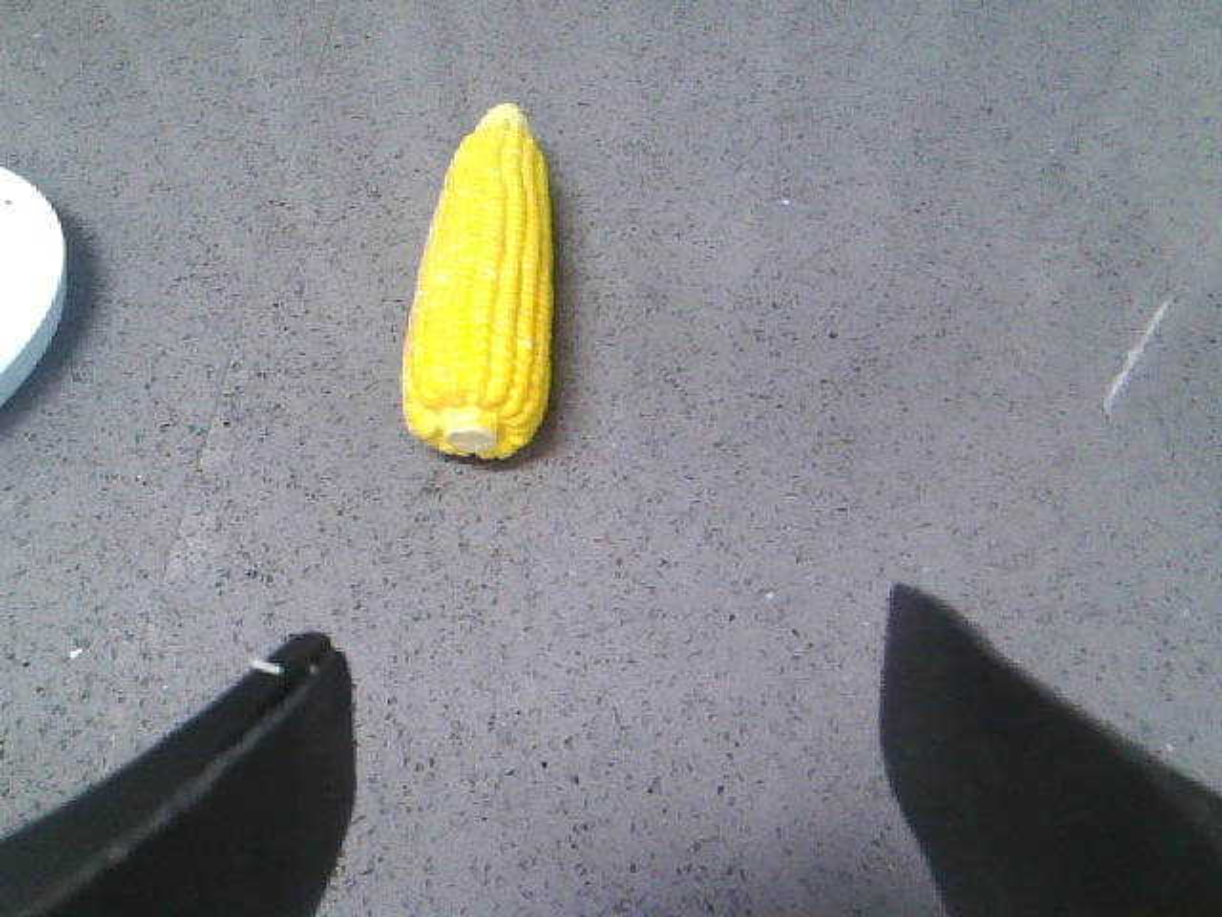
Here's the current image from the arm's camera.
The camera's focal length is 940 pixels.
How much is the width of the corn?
~4.8 cm
